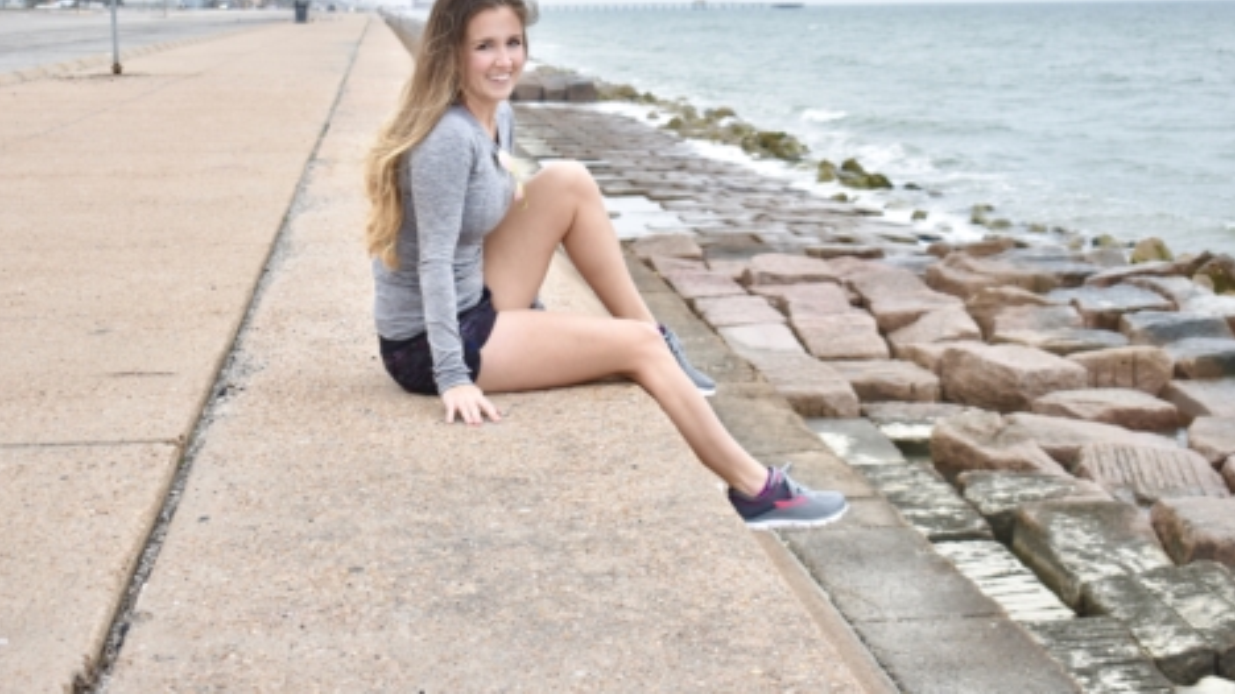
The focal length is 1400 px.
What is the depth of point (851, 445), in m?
5.43
